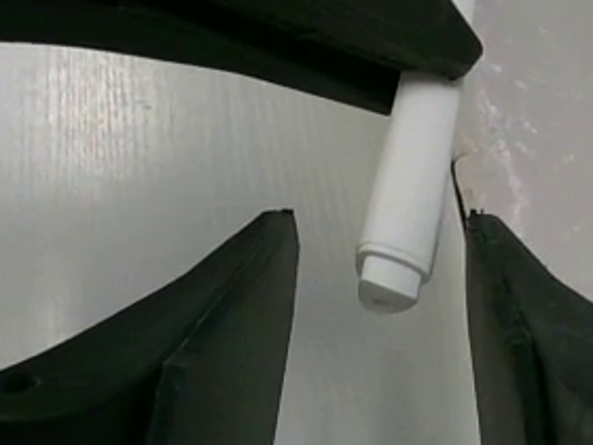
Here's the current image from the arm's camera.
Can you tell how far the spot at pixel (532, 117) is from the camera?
Roughly 368 mm from the viewpoint.
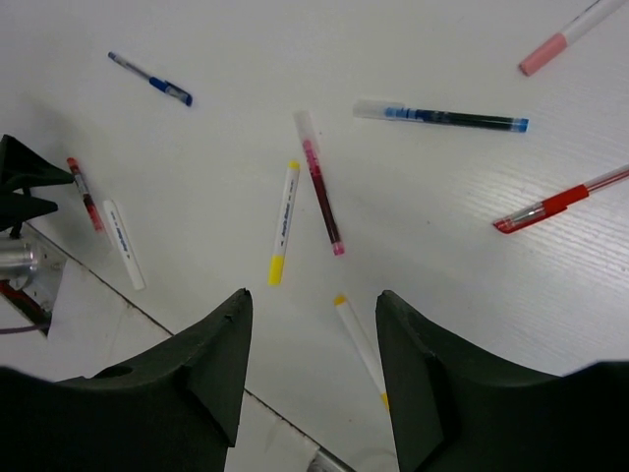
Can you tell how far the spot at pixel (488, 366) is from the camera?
Roughly 76 mm from the viewpoint.
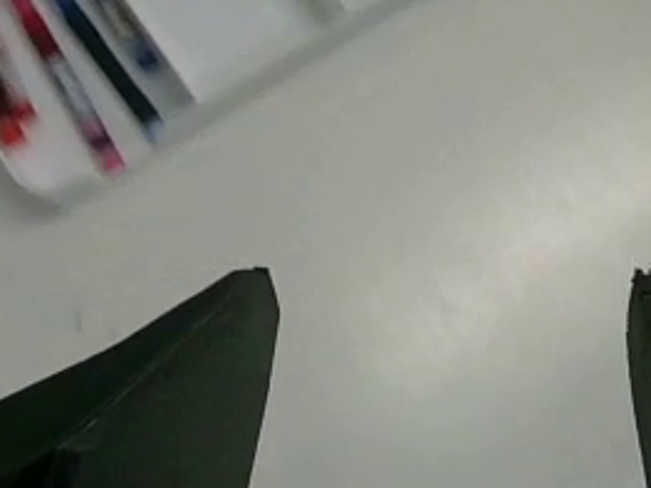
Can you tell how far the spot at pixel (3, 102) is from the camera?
Roughly 458 mm from the viewpoint.
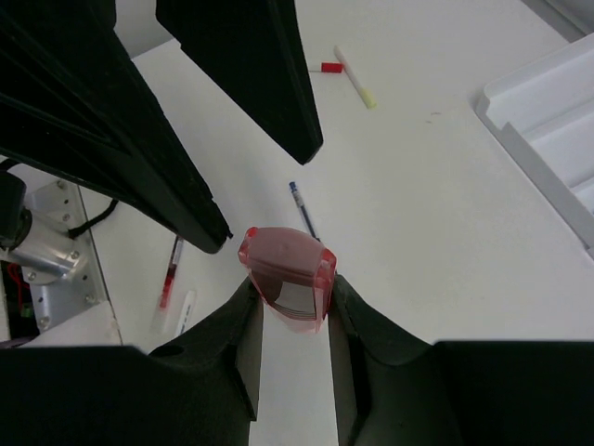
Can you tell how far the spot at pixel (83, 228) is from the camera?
Roughly 476 mm from the viewpoint.
